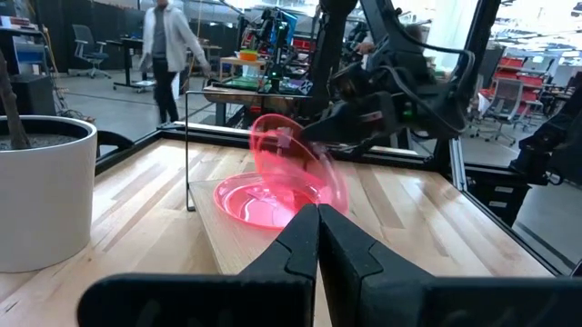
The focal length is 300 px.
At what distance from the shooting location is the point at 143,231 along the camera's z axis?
0.397 meters

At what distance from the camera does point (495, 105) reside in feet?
15.121

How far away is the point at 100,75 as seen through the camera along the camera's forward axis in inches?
206.09

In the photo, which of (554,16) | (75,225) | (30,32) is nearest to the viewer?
(75,225)

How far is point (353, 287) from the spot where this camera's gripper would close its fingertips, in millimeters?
47

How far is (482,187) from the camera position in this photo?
82.7 centimetres

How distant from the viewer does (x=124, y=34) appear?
16.221ft

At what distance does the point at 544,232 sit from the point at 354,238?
3.339 m

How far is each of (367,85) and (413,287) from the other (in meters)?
0.430

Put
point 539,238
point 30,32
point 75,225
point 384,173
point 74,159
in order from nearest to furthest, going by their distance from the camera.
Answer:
point 74,159, point 75,225, point 384,173, point 539,238, point 30,32

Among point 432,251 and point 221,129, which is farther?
point 221,129

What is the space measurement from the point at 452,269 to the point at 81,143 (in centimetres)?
47.9

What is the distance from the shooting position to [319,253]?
0.292 feet

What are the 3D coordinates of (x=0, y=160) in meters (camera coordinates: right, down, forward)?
(-0.251, -0.005, 0.250)

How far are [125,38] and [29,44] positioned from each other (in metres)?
1.623

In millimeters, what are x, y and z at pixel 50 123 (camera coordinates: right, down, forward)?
(-301, -53, 360)

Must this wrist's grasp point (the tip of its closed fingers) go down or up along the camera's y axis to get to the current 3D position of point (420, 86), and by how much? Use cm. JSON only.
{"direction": "up", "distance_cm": 13.7}

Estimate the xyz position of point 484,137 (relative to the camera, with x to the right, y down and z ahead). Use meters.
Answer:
(2.933, -0.443, 4.489)

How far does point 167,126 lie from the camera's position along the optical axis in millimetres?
821

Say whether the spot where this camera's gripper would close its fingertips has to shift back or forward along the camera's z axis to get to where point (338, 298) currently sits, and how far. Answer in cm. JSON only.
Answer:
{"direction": "back", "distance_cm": 3.5}

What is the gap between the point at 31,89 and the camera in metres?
2.829

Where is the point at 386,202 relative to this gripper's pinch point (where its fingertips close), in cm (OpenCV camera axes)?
(17.7, 5.2, 47.8)

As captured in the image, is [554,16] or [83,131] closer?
[83,131]

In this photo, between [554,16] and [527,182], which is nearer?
[527,182]

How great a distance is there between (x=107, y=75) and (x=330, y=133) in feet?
19.923

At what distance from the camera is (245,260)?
0.980 ft

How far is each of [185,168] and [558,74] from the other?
5492 millimetres
